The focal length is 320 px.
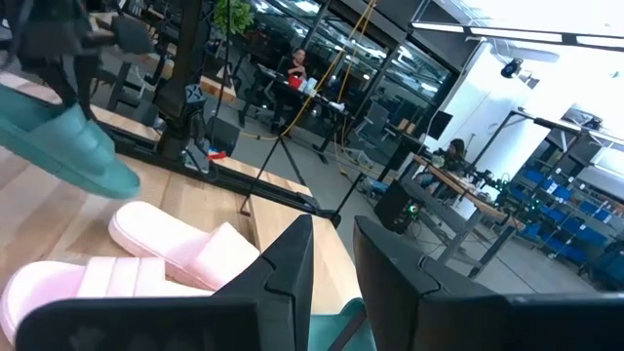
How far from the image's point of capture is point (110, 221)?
43.9 cm

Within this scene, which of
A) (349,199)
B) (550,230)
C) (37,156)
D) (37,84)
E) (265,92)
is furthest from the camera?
(550,230)

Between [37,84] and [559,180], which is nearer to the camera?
[37,84]

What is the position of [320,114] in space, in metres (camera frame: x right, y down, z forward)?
(0.150, -0.886, 4.764)

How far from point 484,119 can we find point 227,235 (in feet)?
17.42

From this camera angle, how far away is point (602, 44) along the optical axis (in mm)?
2245

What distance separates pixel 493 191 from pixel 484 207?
579 millimetres

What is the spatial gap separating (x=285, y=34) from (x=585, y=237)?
16.965 feet

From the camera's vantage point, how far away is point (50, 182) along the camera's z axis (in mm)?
448

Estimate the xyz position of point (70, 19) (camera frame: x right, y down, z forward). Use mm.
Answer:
(-229, -148, 300)

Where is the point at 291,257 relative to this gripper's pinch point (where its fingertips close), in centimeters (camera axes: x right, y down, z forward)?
(-1.5, 0.1, -3.7)

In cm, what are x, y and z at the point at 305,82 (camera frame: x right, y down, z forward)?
(-6.1, -120.6, 419.4)

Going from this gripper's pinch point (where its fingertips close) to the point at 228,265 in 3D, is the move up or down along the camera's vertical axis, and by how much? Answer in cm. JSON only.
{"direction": "down", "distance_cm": 10.7}

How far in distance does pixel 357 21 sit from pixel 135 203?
4.65 m

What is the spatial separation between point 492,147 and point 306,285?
461.0 cm

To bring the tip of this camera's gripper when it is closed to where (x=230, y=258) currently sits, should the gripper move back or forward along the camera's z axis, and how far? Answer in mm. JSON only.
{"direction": "forward", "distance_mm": 326}

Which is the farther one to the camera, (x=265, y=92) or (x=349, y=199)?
(x=265, y=92)

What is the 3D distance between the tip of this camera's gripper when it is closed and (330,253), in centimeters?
48.9

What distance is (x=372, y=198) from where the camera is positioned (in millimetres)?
4259

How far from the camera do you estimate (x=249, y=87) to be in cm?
427.5

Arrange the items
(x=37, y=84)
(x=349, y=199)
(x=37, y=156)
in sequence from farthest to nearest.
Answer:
(x=349, y=199) > (x=37, y=84) > (x=37, y=156)

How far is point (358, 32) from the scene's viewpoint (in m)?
4.52

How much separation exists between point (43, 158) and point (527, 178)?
5.19 m

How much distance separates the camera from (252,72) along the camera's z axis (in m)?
4.22

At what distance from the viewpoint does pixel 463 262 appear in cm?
344.0

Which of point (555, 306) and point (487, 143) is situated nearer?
point (555, 306)

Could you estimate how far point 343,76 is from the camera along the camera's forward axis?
4.69 meters
